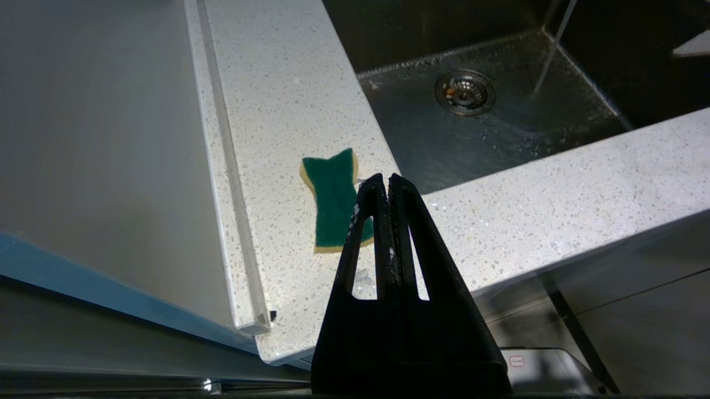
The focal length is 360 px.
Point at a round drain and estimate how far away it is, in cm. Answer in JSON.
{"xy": [464, 90], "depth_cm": 71.1}
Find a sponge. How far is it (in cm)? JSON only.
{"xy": [329, 175], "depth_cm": 35.1}
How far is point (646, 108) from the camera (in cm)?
62.0
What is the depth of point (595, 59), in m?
0.683
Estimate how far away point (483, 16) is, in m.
0.705
